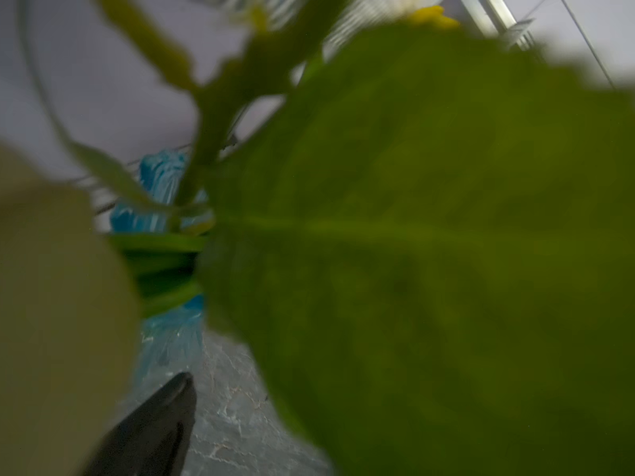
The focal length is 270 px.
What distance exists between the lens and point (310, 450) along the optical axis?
315 millimetres

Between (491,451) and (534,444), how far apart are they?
23 mm

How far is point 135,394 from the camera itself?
0.238m

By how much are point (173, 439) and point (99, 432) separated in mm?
31

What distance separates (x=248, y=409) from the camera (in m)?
0.292

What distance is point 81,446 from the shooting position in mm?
89

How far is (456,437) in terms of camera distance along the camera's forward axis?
0.272 ft

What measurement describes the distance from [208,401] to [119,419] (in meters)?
0.073

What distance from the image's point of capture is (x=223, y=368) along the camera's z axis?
0.294m

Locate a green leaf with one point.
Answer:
(453, 255)

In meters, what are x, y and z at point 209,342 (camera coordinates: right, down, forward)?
(-0.118, 0.108, 0.297)

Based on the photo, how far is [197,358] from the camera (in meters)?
0.282

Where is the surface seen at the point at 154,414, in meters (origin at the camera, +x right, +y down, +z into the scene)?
(-0.044, 0.045, 0.074)

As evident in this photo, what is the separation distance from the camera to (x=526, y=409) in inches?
3.08
